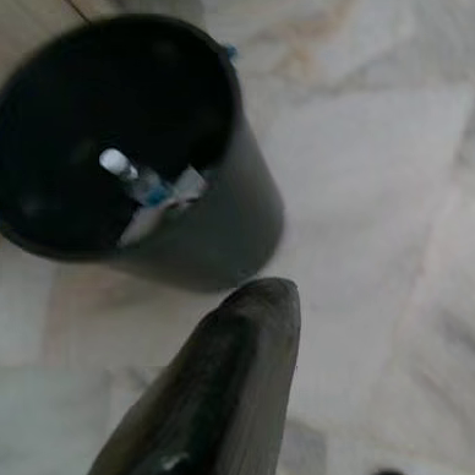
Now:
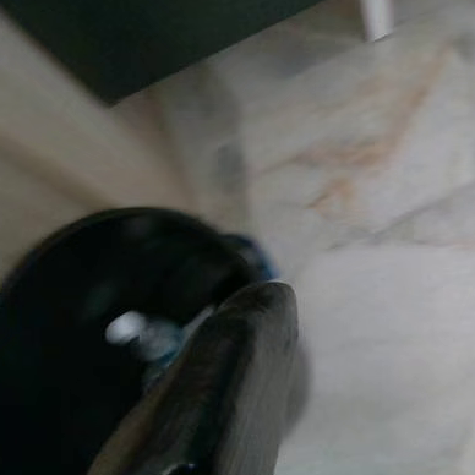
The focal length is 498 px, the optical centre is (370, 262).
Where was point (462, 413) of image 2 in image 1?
[423, 217]
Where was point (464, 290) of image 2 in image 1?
[414, 119]
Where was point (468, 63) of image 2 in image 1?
out of view
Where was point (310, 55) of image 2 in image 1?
out of view
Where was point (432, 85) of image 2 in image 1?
out of view
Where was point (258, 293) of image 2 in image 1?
on the gripper
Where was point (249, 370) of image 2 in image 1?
on the gripper
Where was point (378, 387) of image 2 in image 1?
[348, 207]
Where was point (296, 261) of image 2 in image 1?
[266, 120]
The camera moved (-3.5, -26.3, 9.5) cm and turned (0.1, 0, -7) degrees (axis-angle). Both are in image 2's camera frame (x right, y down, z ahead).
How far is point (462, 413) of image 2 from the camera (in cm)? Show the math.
In image 1: (423, 217)
Lens distortion: small
Without the rotation = (423, 217) rotated by (-0.1, 0, 7) degrees = (428, 225)
Shift in y = 225 − 413 = -188 px
Pixels from centre = 225 − 262 = -37 px
Depth = (focal length × move down − pixels from centre × move ahead) ÷ shift = (498 × (-26.3) − (-37) × 9.5) ÷ (-188) = (-13097.4 − (-351.5)) ÷ (-188) = -12745.9 ÷ (-188) = 67.8 cm
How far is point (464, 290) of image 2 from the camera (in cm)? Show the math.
In image 1: (414, 119)
Lens distortion: small
Without the rotation = (414, 119) rotated by (-0.1, 0, 7) degrees = (431, 126)
Shift in y = 126 − 290 = -164 px
Pixels from centre = 126 − 262 = -136 px
Depth = (focal length × move down − pixels from centre × move ahead) ÷ shift = (498 × (-26.3) − (-136) × 9.5) ÷ (-164) = (-13097.4 − (-1292)) ÷ (-164) = -11805.4 ÷ (-164) = 72.0 cm
